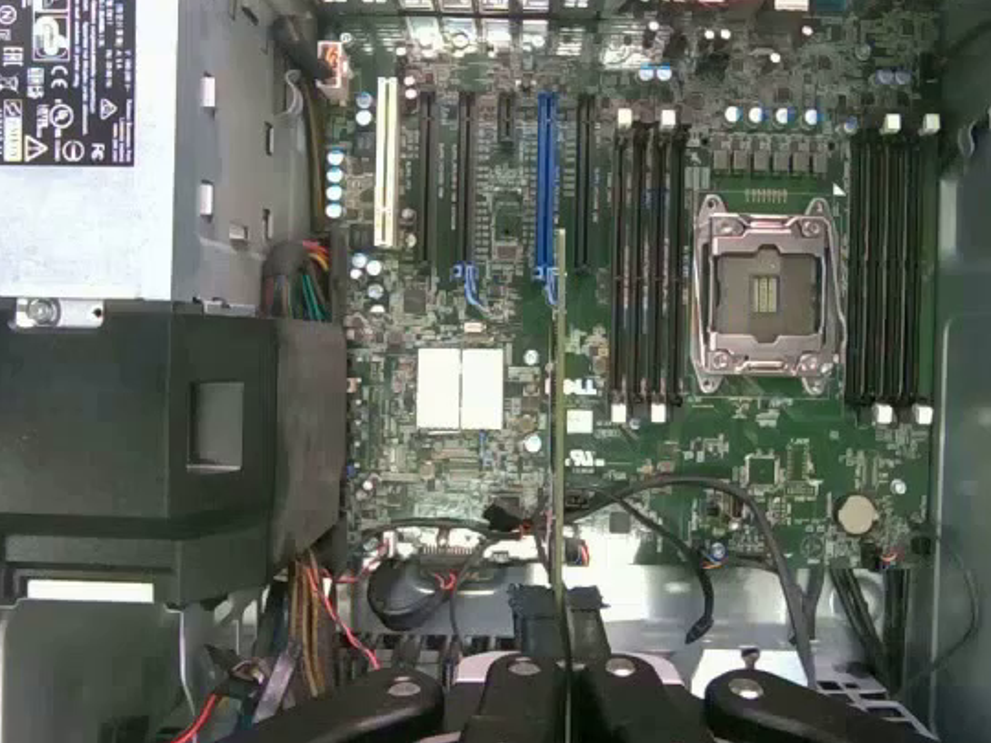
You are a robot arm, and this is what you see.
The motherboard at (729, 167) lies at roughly 0.39 meters from the camera.
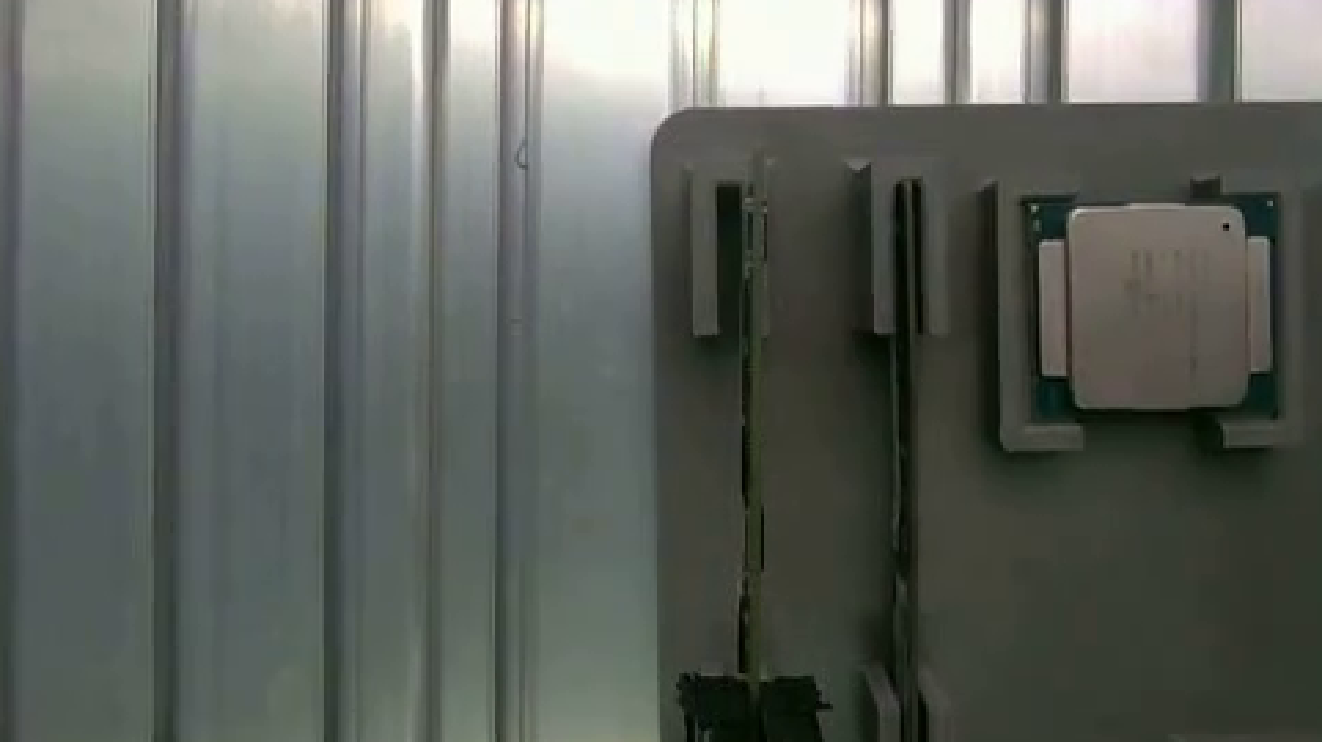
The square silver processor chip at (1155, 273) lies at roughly 0.23 meters from the camera.
